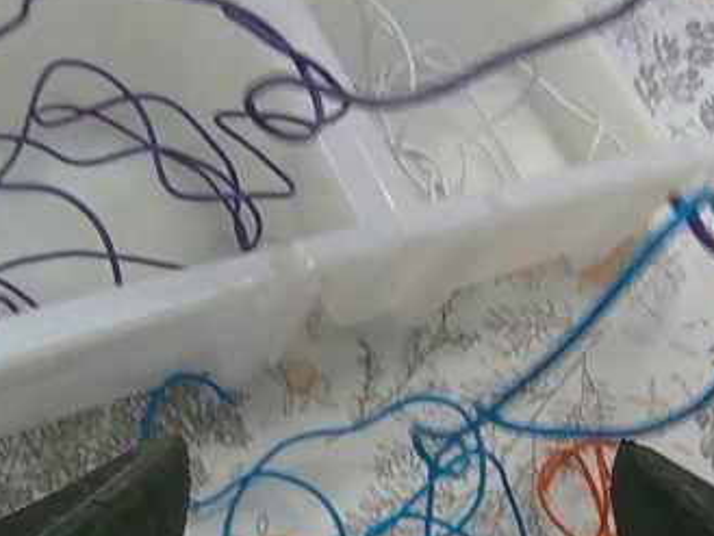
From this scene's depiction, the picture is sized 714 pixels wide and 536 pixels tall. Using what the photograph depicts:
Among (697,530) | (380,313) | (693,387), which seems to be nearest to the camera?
(697,530)

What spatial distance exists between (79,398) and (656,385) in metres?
0.22

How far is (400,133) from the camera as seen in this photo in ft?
1.15

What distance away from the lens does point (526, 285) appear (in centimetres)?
34.3

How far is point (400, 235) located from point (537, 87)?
7.36 inches

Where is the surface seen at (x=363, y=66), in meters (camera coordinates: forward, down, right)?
(0.331, -0.075, 0.003)

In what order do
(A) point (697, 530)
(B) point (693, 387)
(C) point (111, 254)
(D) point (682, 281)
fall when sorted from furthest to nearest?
(D) point (682, 281) > (B) point (693, 387) > (C) point (111, 254) > (A) point (697, 530)

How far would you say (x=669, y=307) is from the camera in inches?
14.34

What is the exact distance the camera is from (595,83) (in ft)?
1.19

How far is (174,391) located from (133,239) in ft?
0.17

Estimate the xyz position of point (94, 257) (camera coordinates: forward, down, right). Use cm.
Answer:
(27.9, -0.3, -8.4)

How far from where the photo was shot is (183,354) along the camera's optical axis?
0.787ft

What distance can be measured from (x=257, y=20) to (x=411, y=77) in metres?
0.11

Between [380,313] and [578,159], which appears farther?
[578,159]

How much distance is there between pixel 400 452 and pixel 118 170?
0.441 ft

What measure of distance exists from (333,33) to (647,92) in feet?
0.66

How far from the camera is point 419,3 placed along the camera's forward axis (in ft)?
1.08

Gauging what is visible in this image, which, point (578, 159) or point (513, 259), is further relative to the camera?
point (578, 159)

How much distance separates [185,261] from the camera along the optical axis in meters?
0.29

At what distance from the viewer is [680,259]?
1.253 feet

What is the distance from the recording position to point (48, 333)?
0.19 metres

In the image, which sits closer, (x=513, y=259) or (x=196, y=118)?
(x=196, y=118)

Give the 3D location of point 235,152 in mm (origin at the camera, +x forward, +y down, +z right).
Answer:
(274, -35, -38)
